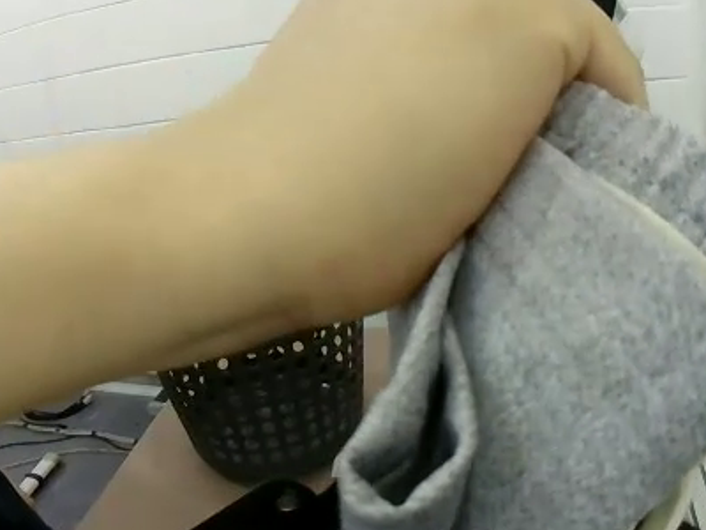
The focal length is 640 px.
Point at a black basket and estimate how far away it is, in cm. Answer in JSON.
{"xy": [269, 414], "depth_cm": 56.9}
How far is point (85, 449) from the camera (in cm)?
185.4
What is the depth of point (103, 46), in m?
1.778
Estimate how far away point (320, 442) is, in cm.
61.0
